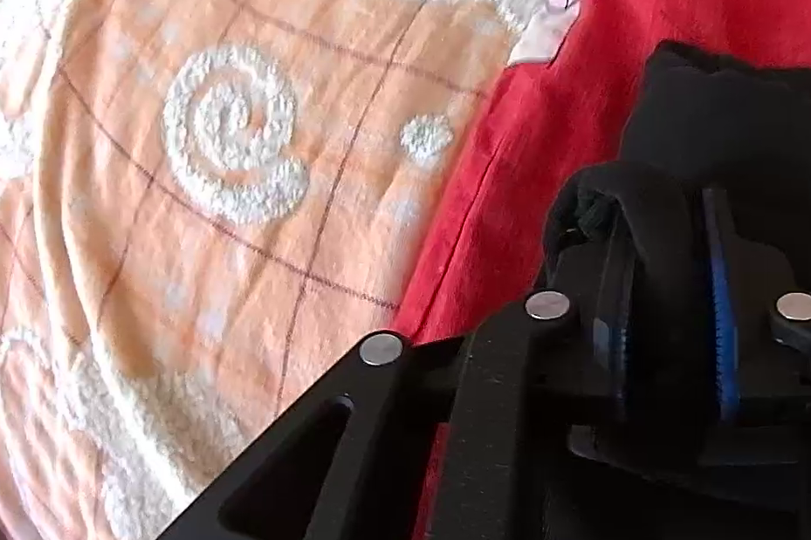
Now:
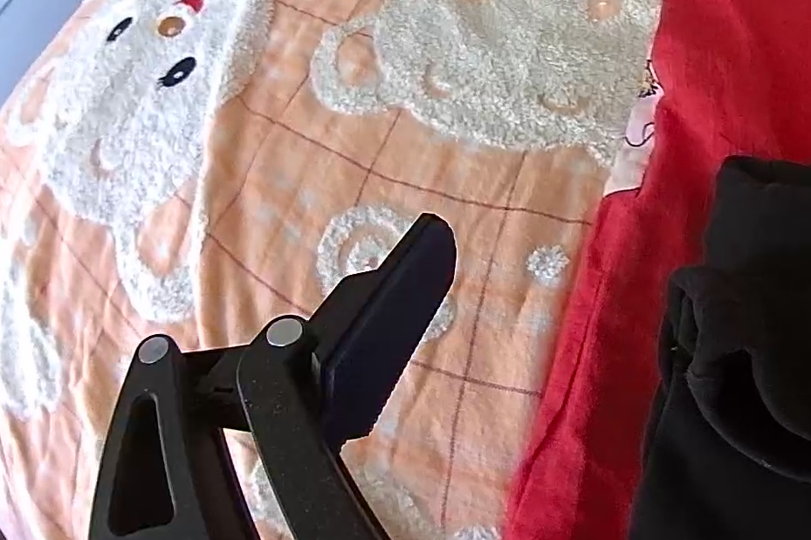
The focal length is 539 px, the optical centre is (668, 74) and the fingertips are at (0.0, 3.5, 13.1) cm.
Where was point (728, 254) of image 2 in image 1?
[657, 155]
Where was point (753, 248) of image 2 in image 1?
[687, 148]
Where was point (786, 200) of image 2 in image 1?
[738, 92]
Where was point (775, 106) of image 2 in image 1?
out of view
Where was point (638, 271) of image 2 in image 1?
[536, 163]
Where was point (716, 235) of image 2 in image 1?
[638, 131]
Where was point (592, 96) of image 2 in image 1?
out of view
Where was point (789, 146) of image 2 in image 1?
[739, 40]
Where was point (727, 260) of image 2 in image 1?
[651, 160]
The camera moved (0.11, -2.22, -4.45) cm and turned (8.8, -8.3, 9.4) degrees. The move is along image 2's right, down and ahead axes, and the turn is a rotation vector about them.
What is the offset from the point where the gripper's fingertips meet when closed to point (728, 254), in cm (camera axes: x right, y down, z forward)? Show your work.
In image 1: (657, 155)
Lens distortion: too large to triangulate
Depth: about 18.8 cm
Right of the camera: about 2.2 cm
Down from the camera: about 6.6 cm
From the fingertips = (right, down, depth) - fingertips = (2.2, 6.6, 18.8) - (0.0, 3.5, 13.1) = (2.2, 3.1, 5.7) cm
Would the fingertips close on that exact spot? no
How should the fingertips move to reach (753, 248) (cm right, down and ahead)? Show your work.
In image 1: (687, 148)
Lens distortion: too large to triangulate
Depth: about 18.4 cm
Right of the camera: about 3.0 cm
Down from the camera: about 6.2 cm
From the fingertips = (right, down, depth) - fingertips = (3.0, 6.2, 18.4) - (0.0, 3.5, 13.1) = (3.0, 2.7, 5.3) cm
Would the fingertips close on that exact spot? no
